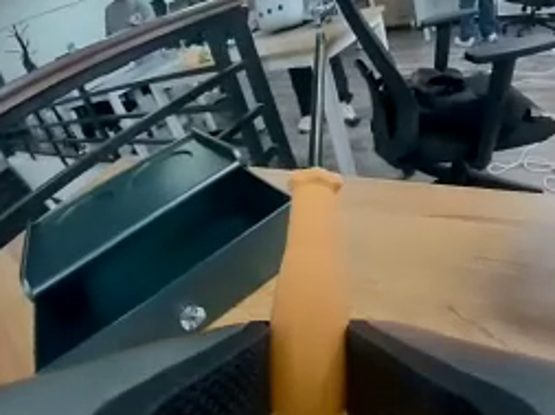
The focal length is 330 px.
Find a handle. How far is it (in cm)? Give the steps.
Position in the image: (306, 315)
Opposite edges: (270, 318), (349, 320)
Apparent span = sqrt((349 - 270)**2 + (320 - 318)**2) = 79 px
Actual span ~ 2.5 cm
Depth = focal length * actual span / apparent span = 330 * 2.5 / 79 = 10.4 cm
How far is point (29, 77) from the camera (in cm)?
55.8
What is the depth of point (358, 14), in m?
0.79
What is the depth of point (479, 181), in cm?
123.3
